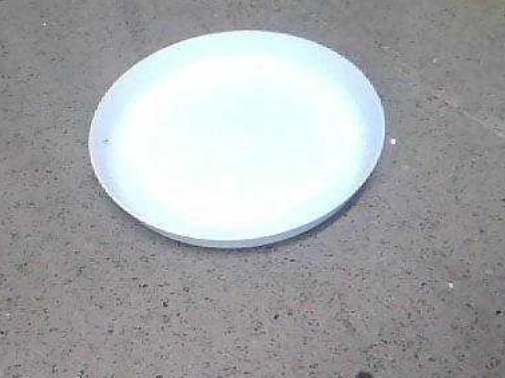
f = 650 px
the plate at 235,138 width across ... 18.3 centimetres
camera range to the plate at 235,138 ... 42.5 centimetres
